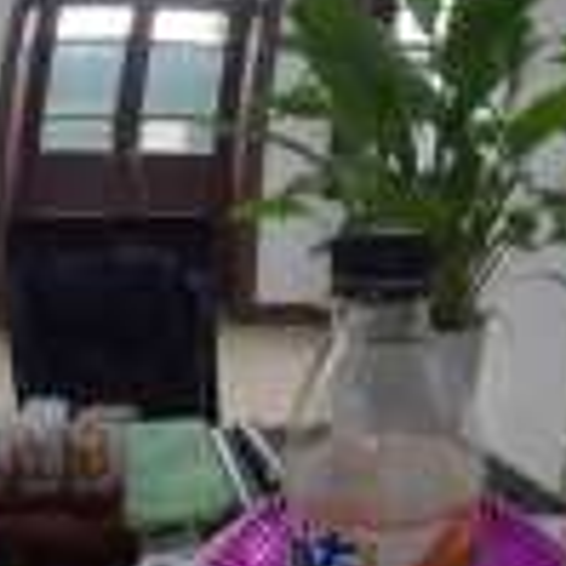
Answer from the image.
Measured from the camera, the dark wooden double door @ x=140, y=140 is 337 centimetres away.
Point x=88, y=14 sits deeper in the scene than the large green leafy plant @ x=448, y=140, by 260 centimetres.
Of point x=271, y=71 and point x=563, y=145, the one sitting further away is point x=271, y=71.
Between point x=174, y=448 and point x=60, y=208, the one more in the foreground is point x=174, y=448.
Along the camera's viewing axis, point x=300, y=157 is 332 centimetres out.
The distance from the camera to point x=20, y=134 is 305 centimetres.
